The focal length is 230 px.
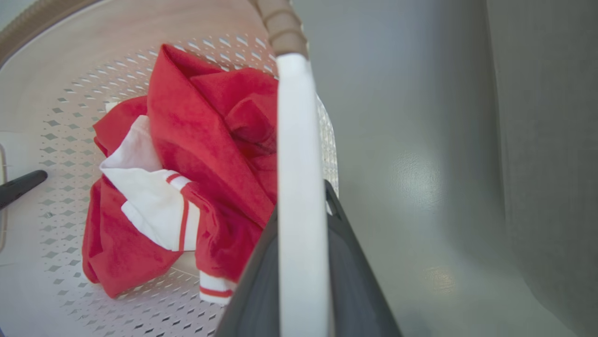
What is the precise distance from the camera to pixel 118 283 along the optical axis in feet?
0.65

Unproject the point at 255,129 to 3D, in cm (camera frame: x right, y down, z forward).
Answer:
(-3.0, -2.7, 16.1)

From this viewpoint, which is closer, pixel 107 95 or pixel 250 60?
pixel 250 60

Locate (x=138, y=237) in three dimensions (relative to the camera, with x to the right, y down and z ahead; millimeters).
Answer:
(-151, 65, 210)

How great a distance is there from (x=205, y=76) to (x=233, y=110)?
0.093 ft

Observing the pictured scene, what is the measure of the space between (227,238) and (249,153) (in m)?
0.07

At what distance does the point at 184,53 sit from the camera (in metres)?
0.14

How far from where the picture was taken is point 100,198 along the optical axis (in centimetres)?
21.9

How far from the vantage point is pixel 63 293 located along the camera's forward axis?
0.19m

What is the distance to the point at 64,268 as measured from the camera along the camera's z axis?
201 mm

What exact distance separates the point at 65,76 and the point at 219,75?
0.12 metres

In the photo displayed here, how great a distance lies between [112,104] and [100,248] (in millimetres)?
133

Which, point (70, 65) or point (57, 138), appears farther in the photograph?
point (57, 138)

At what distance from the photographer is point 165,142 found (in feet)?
0.51

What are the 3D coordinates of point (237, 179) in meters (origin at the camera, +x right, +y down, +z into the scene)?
(-0.039, 0.007, 0.146)

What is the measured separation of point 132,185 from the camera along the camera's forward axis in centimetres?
15.8

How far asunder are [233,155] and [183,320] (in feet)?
0.49

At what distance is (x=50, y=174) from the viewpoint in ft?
0.65

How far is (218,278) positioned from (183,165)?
7.7 cm

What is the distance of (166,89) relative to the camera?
14.7cm
